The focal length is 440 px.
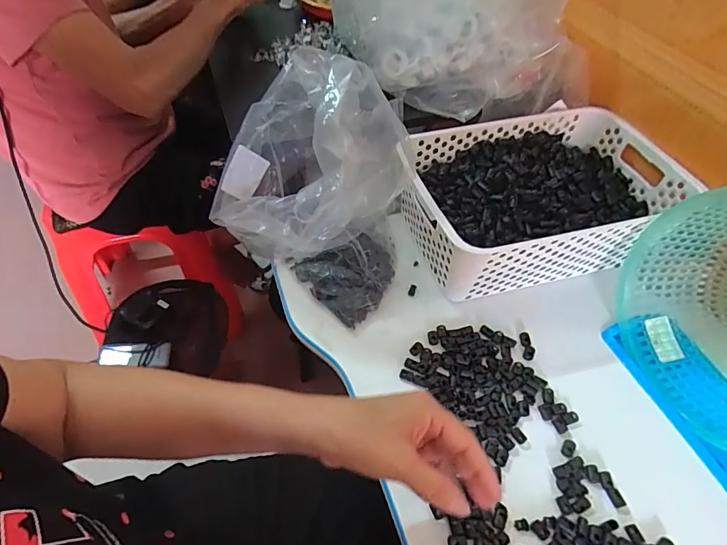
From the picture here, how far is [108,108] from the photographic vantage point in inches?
27.68

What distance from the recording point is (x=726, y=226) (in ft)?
1.660

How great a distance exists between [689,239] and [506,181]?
0.199 m

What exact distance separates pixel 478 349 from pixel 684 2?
480 millimetres

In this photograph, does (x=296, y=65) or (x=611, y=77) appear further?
(x=611, y=77)

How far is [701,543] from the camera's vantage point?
1.358 feet

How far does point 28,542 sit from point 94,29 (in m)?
0.609

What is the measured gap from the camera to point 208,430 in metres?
0.323

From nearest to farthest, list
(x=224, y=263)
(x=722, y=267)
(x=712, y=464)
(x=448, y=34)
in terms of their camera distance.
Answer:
(x=712, y=464)
(x=722, y=267)
(x=448, y=34)
(x=224, y=263)

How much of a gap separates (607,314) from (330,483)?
39.0 centimetres

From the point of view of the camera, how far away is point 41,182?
0.760m

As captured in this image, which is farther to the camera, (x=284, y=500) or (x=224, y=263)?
(x=224, y=263)

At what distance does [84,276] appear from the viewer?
1.016 m

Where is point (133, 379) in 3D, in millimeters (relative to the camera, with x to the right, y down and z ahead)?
(-185, 86, 337)

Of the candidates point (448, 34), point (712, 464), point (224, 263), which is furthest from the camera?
point (224, 263)

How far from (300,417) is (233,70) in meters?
0.658

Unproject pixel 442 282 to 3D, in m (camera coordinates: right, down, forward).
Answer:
(0.094, 0.012, 0.555)

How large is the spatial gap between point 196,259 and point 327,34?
0.633 m

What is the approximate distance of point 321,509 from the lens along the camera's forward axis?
49.6cm

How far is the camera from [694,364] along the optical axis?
0.529 m

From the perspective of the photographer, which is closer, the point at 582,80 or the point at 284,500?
the point at 284,500

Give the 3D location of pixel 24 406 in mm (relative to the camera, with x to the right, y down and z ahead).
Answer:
(-230, 91, 278)

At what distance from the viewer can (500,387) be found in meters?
0.485
